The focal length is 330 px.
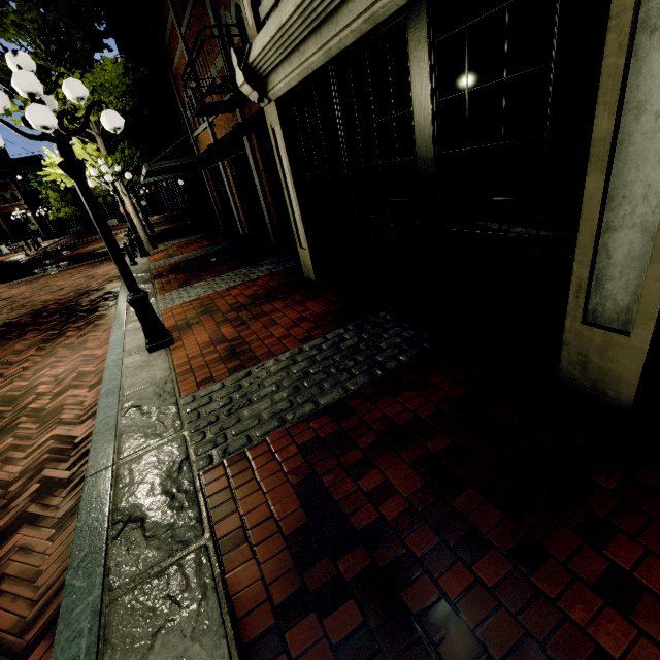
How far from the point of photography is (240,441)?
2.93m

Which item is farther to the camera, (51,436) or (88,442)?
(51,436)

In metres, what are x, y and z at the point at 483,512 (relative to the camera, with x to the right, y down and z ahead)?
(0.93, 1.11, 2.01)

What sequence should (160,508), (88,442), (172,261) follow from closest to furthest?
(160,508), (88,442), (172,261)

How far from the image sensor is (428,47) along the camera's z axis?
2.73m

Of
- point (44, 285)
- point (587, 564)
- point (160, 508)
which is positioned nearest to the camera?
point (587, 564)

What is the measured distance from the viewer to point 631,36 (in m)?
1.70

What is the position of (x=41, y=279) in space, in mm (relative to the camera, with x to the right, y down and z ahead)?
(-12678, -2200, 14516)

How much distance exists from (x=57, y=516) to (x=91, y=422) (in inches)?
53.2

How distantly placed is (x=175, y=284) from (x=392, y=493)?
806 cm

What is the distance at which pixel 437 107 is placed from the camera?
2.92 metres

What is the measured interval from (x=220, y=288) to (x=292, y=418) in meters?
5.07

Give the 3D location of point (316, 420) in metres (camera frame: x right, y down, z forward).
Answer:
(-0.13, 0.82, 3.01)

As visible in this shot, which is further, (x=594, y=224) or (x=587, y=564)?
(x=594, y=224)

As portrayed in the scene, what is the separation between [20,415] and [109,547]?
11.2 ft

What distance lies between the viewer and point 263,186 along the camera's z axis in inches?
395

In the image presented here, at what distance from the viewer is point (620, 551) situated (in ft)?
5.61

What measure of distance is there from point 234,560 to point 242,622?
0.34 meters

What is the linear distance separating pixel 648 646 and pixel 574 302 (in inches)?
75.2

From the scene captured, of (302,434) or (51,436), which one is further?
(51,436)

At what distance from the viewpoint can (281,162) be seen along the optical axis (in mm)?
5844

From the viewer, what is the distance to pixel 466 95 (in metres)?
2.66

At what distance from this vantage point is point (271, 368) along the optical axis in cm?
392
